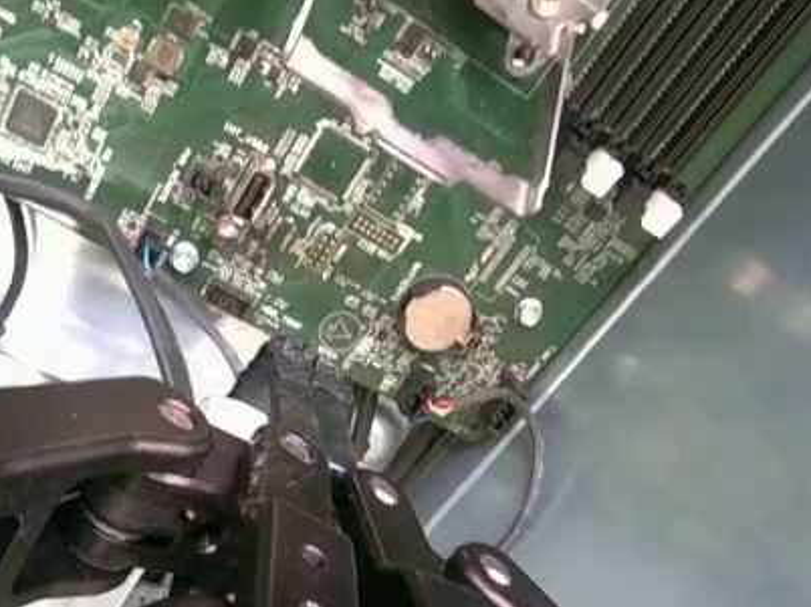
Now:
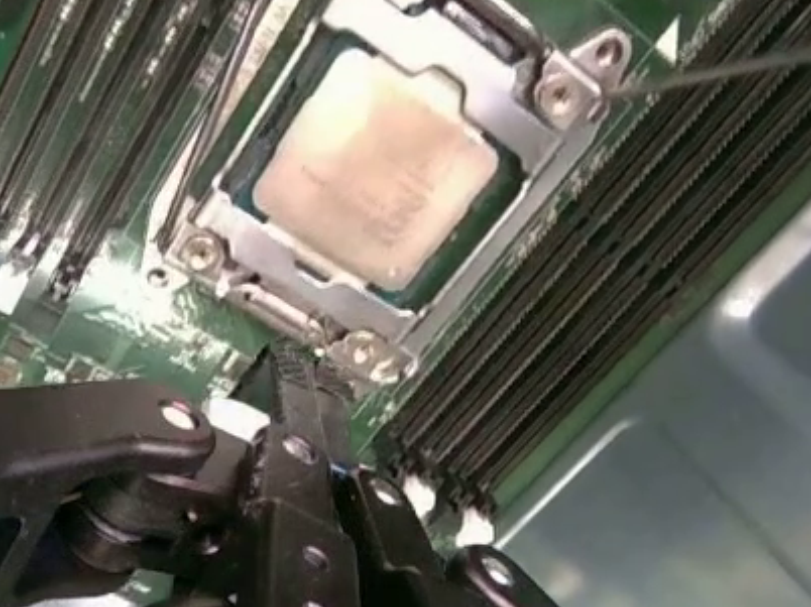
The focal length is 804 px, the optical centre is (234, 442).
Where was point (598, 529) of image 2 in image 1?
[807, 180]
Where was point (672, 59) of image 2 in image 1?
out of view
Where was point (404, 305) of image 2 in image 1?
out of view
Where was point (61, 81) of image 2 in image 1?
out of view
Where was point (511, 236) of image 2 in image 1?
out of view
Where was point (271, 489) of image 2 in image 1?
on the gripper
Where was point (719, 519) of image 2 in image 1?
out of view
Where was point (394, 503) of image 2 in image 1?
on the gripper
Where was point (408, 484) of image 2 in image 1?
[594, 155]
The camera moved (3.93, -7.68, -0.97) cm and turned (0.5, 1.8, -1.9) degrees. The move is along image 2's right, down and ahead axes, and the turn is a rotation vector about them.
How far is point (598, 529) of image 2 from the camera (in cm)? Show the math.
Same point in image 1: (807, 180)
Lens distortion: too large to triangulate
Depth ≈ 19.9 cm
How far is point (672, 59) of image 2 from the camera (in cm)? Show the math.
Same point in image 1: out of view, so can't triangulate
Depth ≈ 16.8 cm
